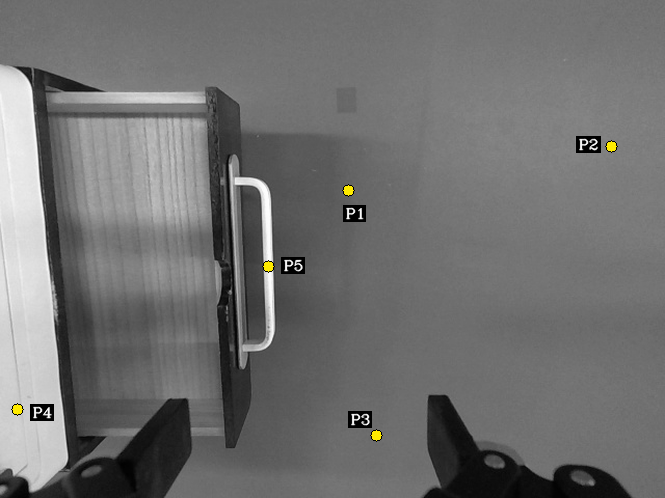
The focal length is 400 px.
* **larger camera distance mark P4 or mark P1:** mark P1
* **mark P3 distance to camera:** 577 millimetres
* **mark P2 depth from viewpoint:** 481 millimetres
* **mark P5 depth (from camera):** 392 millimetres
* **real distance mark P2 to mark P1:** 320 millimetres
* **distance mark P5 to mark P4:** 226 millimetres
